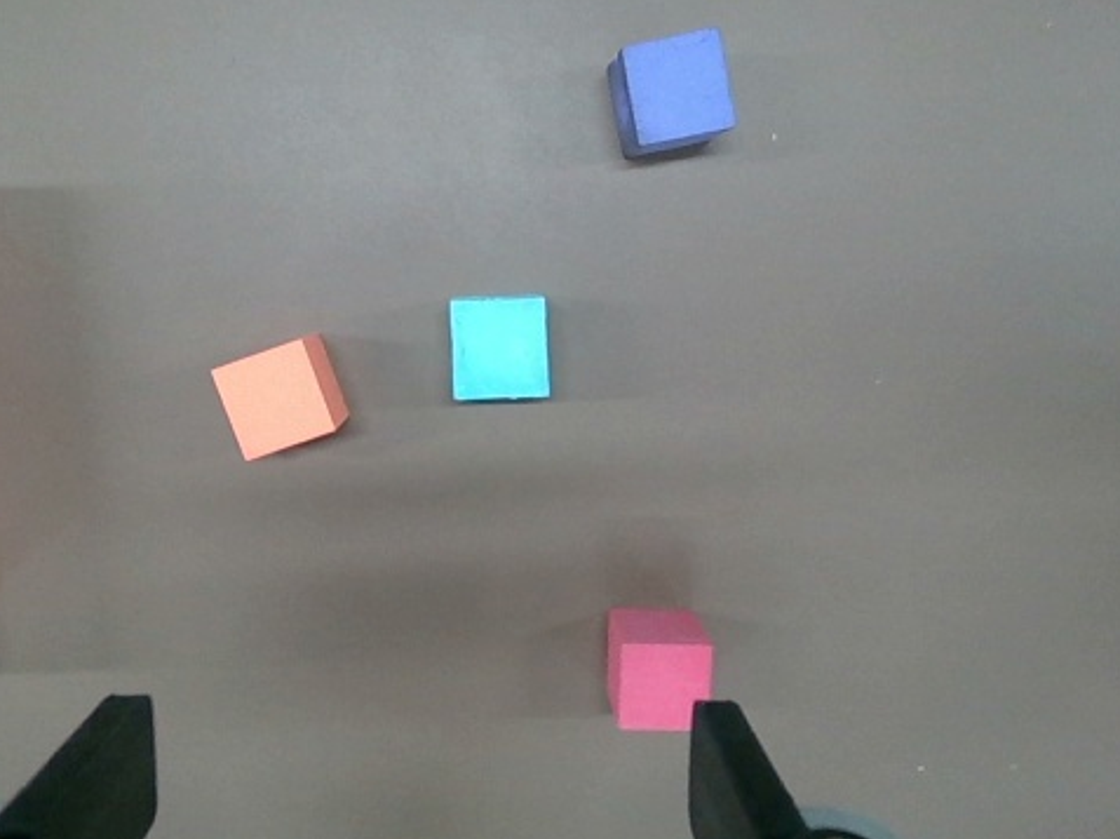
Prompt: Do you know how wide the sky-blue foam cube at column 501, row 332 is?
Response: 5.7 cm.

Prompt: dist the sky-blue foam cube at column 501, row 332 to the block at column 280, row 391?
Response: 13.9 cm.

